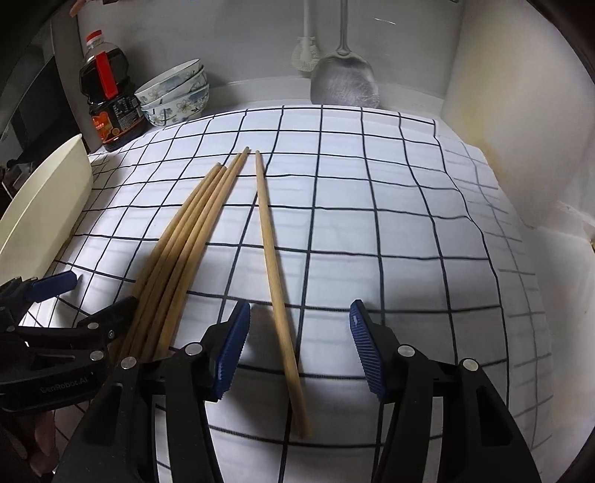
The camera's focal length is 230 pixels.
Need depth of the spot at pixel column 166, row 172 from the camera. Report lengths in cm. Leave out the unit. 21.7
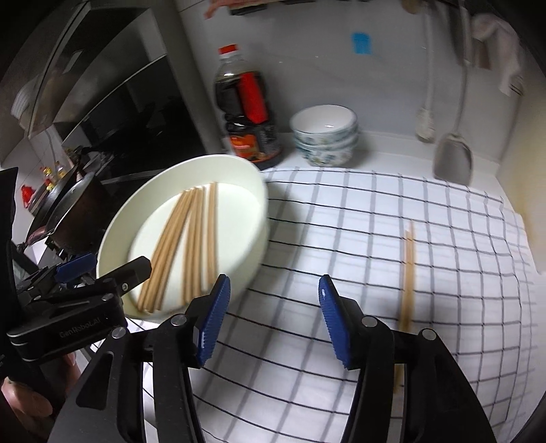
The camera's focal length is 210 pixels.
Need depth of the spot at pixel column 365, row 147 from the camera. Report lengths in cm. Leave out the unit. 40.2
